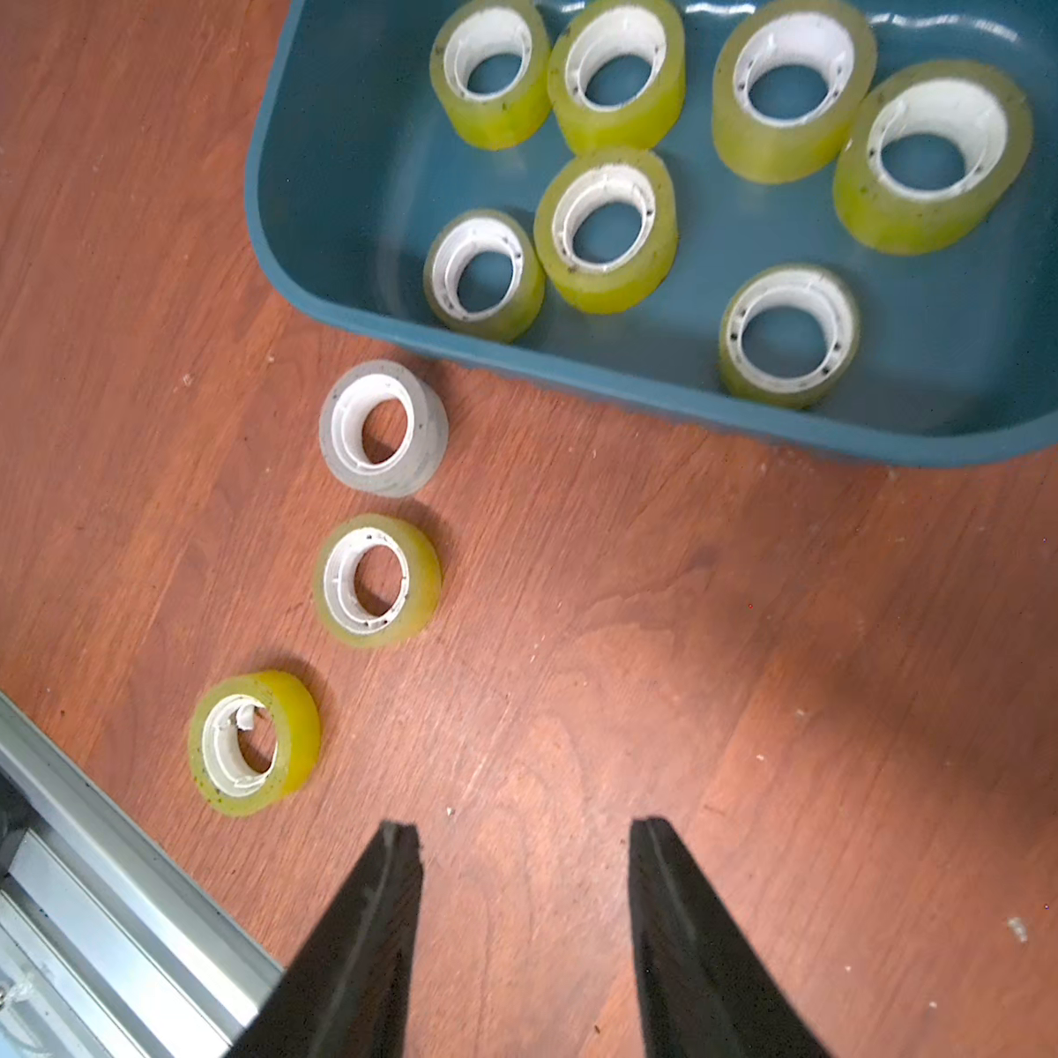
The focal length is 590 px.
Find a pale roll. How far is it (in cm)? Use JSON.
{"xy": [427, 431], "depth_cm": 21.8}
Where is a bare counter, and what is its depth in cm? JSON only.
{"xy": [901, 687], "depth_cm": 18.2}
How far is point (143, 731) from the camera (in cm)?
26.3
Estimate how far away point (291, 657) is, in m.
0.244
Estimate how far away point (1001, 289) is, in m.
0.181
